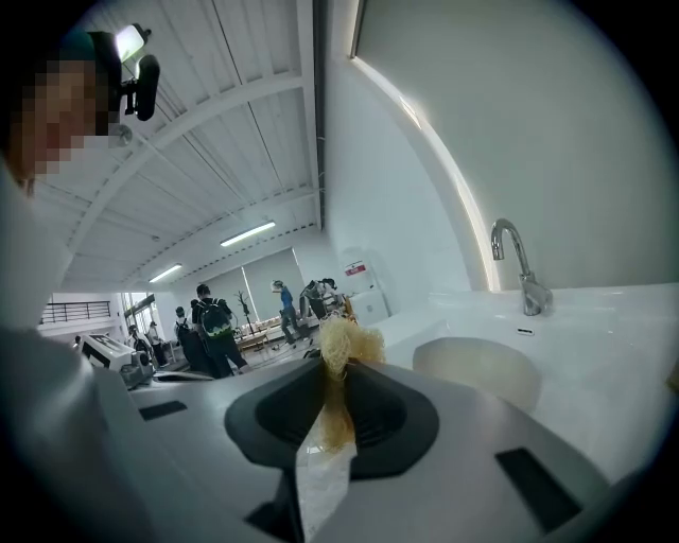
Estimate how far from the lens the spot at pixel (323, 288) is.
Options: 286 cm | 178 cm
286 cm
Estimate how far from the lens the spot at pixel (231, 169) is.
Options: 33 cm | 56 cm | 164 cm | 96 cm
164 cm
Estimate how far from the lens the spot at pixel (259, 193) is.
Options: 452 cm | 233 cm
233 cm
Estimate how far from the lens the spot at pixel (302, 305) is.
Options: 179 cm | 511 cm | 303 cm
303 cm
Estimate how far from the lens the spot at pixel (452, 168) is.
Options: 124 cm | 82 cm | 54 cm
54 cm
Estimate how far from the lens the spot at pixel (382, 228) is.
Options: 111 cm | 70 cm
111 cm
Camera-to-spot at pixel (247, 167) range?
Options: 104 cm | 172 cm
172 cm
